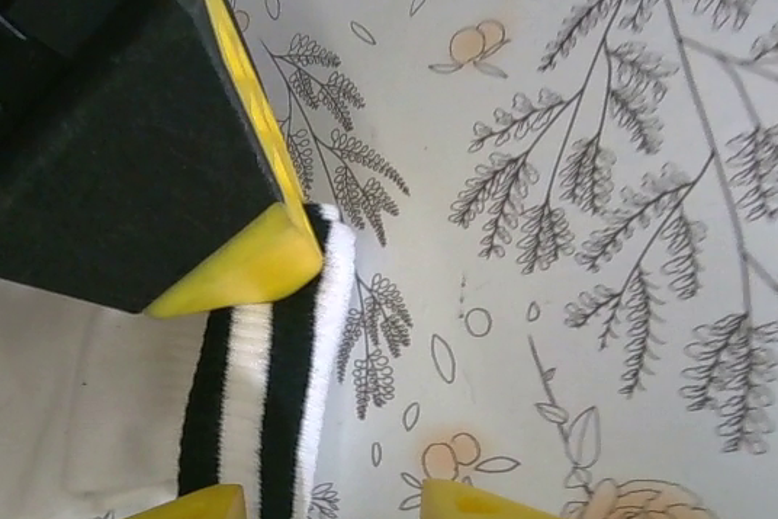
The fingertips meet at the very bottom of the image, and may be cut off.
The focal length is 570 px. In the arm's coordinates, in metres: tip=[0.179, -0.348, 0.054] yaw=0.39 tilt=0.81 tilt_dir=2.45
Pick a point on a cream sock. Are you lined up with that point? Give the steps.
Cream sock: pixel (23, 404)
Where the gripper would land if it went straight down: (403, 491)
Gap right in the picture ≈ -0.119 m
Gap up in the picture ≈ 0.024 m
Picture right, in the arm's axes = (cos(yaw), sin(yaw)) = (cos(0.39), sin(0.39)) = (0.925, 0.380)
Picture up, in the arm's axes = (-sin(yaw), cos(yaw)) = (-0.380, 0.925)
Move = gap right × picture right + gap up × picture up = -0.119 × (0.925, 0.380) + 0.024 × (-0.380, 0.925) = (-0.119, -0.023) m
Target = tip + move = (0.179, -0.348) + (-0.119, -0.023) = (0.060, -0.371) m
Distance to move = √((-0.119)² + (-0.023)²) = 0.121 m
Lined up (within 0.02 m)? 0.121 ≥ 0.02, so no
